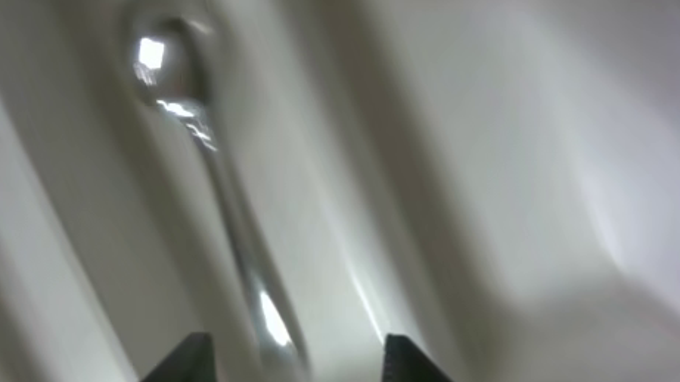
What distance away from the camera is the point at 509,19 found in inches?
7.88

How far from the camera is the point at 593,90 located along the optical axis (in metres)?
0.194

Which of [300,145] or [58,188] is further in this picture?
[300,145]

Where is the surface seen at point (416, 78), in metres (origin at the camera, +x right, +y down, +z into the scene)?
(0.032, -0.047, 0.205)

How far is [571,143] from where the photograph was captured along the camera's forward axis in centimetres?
20.5

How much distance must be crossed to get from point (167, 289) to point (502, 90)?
6.69 inches

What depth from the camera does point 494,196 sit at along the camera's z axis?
21.3cm

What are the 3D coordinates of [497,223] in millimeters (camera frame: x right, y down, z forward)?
(67, 14, 214)

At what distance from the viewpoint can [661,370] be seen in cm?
18.6

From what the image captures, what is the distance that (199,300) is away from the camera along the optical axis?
0.714 ft

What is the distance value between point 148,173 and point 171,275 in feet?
0.157

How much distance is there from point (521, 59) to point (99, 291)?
195 millimetres

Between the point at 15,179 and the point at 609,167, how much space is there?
0.257 meters

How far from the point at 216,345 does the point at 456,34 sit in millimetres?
174

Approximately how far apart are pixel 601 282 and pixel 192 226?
0.180 meters

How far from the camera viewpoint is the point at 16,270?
216mm

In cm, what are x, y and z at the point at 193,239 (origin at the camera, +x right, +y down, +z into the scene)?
(-6.7, 2.2, 21.4)

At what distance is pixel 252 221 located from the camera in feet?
0.703

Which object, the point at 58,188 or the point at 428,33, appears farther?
the point at 428,33

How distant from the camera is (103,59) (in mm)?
199
